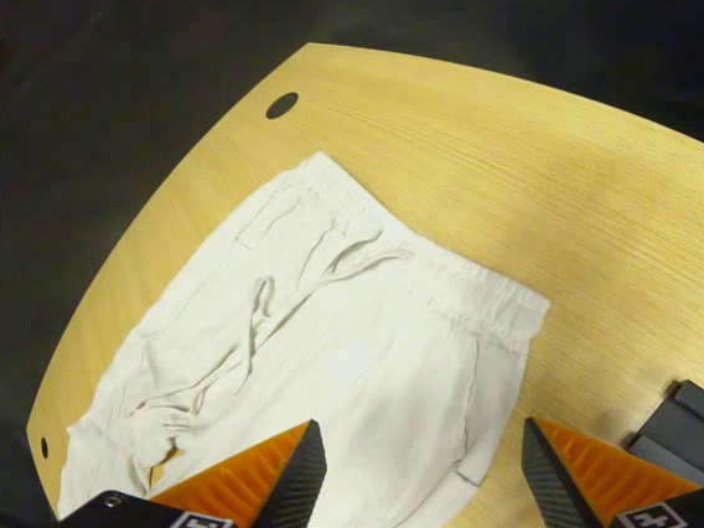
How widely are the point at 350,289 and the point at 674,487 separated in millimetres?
242

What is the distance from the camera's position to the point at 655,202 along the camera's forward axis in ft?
0.684

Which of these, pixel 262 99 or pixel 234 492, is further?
pixel 262 99

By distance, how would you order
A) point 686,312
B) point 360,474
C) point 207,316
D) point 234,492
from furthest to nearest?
point 207,316
point 360,474
point 686,312
point 234,492

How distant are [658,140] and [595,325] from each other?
0.176 m

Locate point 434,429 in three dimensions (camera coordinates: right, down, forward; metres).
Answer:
(0.046, 0.112, 0.212)

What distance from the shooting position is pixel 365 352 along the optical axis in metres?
0.256

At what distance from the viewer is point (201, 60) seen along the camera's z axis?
46.1 cm

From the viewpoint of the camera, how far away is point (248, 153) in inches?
18.89

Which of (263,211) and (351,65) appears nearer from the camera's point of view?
(263,211)

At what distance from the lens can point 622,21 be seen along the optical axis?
45.1 cm

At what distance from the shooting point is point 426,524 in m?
0.188

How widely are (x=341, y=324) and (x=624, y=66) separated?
0.783 meters

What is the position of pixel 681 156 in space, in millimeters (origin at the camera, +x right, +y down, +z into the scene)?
(239, -92, 207)

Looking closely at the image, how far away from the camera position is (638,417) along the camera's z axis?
0.163 metres

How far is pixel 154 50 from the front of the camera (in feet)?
1.320

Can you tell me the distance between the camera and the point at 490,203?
0.901ft

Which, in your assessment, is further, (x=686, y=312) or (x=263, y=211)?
(x=263, y=211)

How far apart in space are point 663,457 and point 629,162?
0.751ft

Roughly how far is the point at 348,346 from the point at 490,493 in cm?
14.3

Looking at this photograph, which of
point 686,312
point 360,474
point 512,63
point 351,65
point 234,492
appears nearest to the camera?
point 234,492

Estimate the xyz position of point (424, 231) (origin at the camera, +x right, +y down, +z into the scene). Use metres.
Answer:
(0.054, -0.028, 0.292)

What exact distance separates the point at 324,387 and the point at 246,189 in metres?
0.283
